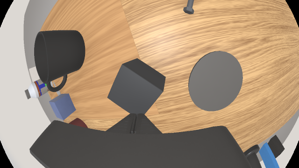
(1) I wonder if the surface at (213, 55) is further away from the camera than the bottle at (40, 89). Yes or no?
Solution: No
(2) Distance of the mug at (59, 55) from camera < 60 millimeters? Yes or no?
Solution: No
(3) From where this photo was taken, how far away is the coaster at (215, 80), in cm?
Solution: 12.5
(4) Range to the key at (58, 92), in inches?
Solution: 8.9
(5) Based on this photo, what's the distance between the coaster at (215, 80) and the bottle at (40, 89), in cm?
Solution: 44.7
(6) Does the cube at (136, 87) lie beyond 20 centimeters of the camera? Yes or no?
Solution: No
